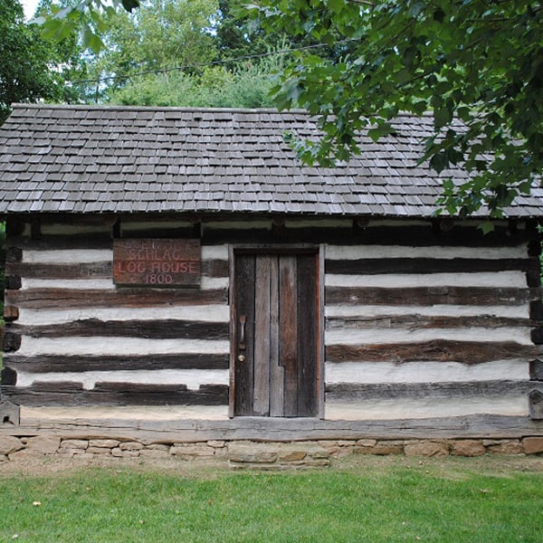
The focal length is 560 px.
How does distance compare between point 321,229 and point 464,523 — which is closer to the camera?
point 464,523

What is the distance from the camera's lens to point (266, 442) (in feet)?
22.1

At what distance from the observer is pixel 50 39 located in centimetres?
313

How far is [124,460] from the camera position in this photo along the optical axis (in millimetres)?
6598

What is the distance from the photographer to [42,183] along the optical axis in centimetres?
677

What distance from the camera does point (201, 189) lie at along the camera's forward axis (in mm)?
6723

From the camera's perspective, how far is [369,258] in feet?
23.0

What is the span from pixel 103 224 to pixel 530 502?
5.49 m

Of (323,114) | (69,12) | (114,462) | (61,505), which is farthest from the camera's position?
(114,462)

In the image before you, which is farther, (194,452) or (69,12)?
(194,452)

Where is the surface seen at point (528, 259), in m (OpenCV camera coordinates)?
(3.27, -0.16, 7.19)

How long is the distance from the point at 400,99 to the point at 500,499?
3.88m

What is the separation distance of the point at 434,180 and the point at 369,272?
1501 millimetres

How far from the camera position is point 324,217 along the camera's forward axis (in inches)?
267

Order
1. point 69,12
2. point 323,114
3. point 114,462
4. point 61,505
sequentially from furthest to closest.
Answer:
point 114,462
point 61,505
point 323,114
point 69,12

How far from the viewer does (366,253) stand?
23.0 feet

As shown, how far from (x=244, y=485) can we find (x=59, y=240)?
364 cm

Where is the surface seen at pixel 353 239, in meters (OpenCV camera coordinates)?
(1.02, -0.40, 7.02)

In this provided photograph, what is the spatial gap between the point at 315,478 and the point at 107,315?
3.07 m

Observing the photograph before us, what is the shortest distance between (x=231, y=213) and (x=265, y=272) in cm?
99

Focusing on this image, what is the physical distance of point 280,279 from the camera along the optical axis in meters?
7.05

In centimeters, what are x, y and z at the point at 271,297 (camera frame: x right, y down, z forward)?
(1, 32, 703)

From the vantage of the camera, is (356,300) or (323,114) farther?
(356,300)
